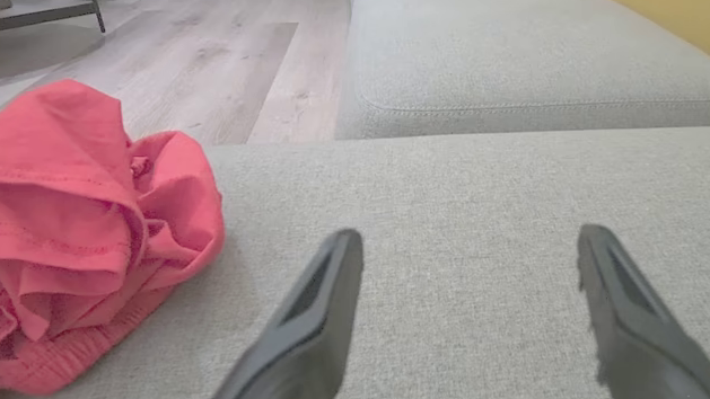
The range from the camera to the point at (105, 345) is 285 mm.
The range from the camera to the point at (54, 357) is 269 mm.
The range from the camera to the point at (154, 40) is 2288 mm.
